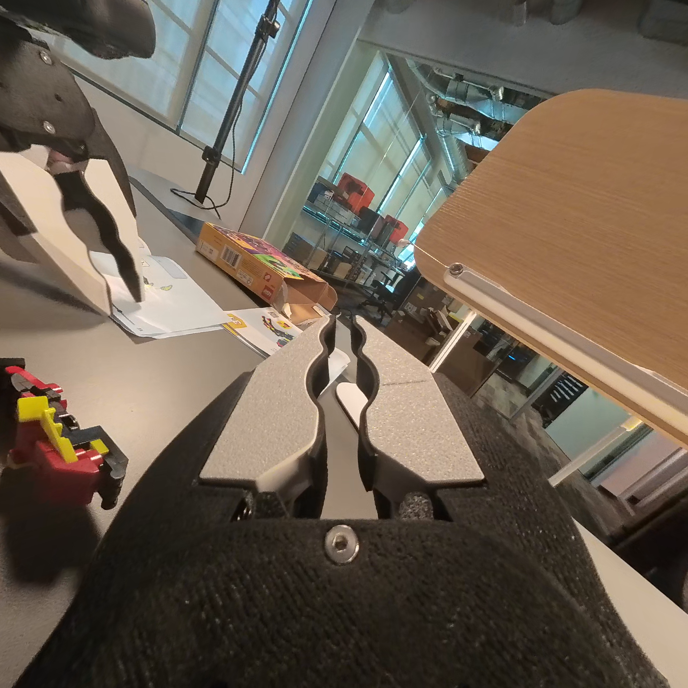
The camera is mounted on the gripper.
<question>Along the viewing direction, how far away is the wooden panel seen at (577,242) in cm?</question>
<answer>24 centimetres</answer>
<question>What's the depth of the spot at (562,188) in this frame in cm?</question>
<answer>26 centimetres</answer>
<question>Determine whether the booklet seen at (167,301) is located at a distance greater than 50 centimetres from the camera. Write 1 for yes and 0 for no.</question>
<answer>0</answer>
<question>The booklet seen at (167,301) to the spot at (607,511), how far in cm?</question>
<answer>385 centimetres</answer>
